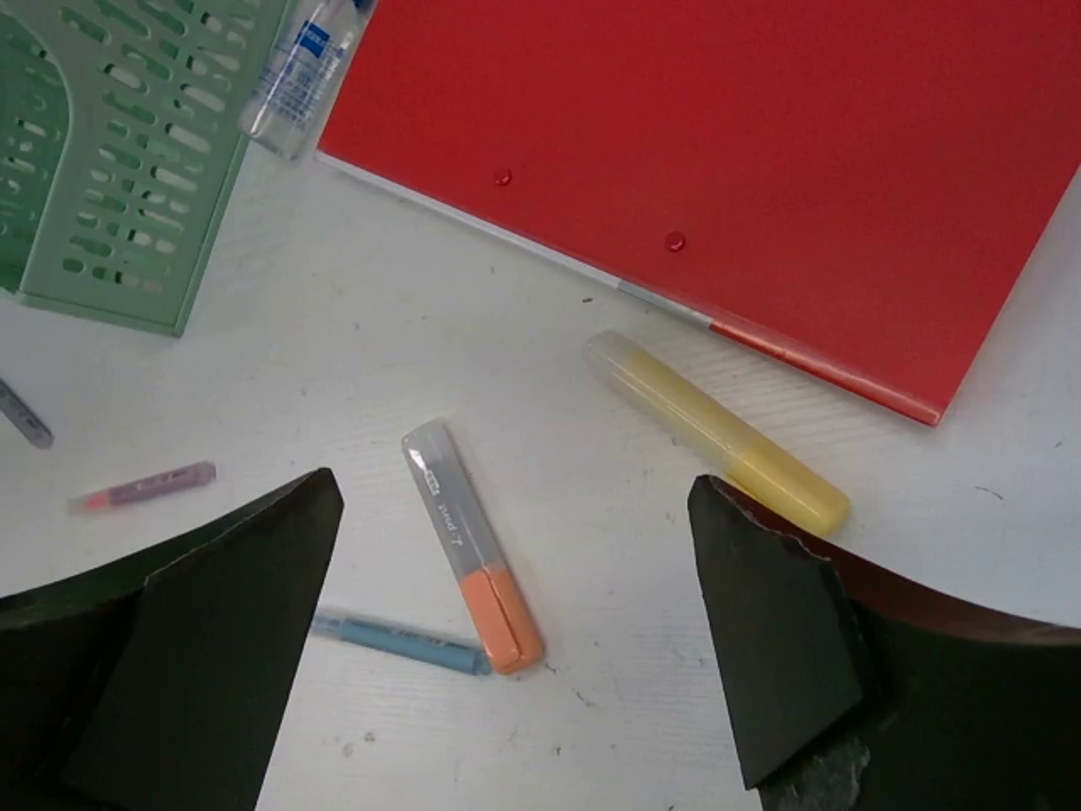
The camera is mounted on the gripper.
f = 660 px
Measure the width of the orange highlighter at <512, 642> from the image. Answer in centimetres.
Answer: 2.3 centimetres
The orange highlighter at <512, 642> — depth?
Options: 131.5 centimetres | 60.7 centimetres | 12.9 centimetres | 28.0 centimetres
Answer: 28.0 centimetres
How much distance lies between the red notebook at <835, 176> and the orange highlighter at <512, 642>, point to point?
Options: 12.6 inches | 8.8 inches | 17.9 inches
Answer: 8.8 inches
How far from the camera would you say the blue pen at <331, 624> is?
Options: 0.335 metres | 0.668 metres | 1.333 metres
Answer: 0.335 metres
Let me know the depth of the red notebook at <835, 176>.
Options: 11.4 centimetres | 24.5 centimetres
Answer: 24.5 centimetres
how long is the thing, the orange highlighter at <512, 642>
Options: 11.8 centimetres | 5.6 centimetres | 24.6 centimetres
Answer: 11.8 centimetres
